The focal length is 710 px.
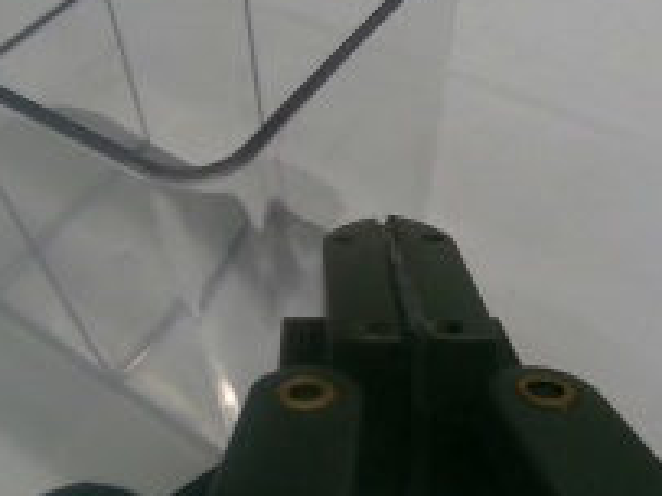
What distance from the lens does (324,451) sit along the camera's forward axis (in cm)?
6.2

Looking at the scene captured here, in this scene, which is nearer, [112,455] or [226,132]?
[112,455]

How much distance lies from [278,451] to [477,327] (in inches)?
1.12

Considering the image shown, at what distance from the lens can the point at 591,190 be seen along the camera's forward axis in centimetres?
18.0

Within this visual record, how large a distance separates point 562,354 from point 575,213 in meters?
0.04

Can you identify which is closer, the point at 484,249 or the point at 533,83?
the point at 484,249

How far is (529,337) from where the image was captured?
15.5cm

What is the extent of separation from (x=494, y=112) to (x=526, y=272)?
0.06 meters

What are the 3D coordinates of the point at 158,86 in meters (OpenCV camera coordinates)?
(-0.051, -0.048, 0.207)

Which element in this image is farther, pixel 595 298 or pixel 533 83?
pixel 533 83

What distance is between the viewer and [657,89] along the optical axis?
20.2cm

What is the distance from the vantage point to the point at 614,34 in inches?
8.60

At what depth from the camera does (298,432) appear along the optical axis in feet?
0.21

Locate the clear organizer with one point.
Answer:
(119,155)

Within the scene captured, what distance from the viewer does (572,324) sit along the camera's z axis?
157mm

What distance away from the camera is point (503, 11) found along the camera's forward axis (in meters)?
0.23

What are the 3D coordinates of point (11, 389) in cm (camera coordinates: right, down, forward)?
(-6.8, 3.0, 15.1)
